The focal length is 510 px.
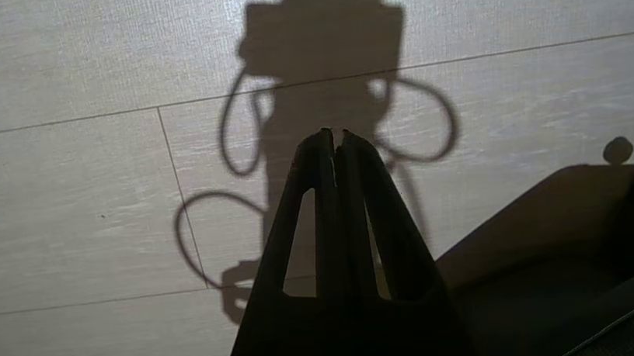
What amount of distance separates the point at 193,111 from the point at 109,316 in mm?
255

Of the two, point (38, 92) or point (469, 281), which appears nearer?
point (38, 92)

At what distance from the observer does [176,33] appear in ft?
1.358

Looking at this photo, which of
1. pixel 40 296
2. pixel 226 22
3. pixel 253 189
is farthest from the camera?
pixel 40 296

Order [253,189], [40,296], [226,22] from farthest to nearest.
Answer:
[40,296] > [253,189] > [226,22]

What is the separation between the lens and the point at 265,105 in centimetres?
44.2

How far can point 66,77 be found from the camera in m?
0.425

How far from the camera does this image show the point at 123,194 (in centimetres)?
47.3

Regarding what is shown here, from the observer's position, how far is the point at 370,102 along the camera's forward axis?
44.6 cm

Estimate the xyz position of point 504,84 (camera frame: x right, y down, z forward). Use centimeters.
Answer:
(16.1, -8.1, 44.4)

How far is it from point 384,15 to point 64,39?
26.8cm

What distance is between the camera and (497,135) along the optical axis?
0.464m

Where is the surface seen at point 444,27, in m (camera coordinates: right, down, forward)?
(0.104, -0.125, 0.422)

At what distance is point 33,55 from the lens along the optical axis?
0.417 meters

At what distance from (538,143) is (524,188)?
45mm

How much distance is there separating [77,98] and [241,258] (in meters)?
0.216

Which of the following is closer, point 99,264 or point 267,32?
point 267,32

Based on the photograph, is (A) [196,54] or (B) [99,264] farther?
(B) [99,264]

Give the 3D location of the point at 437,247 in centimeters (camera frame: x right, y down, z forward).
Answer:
(11.9, 6.9, 51.2)

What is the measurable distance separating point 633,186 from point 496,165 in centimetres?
13.5

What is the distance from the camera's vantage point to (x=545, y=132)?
0.466 meters

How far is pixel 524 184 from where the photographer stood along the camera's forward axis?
1.597ft

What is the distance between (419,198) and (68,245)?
35.0cm
